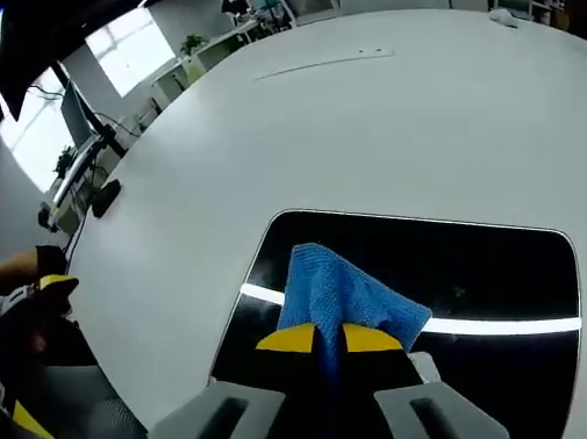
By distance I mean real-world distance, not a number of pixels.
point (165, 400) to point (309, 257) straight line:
17.7 centimeters
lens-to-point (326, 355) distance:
8.8 centimeters
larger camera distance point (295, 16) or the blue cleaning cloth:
point (295, 16)
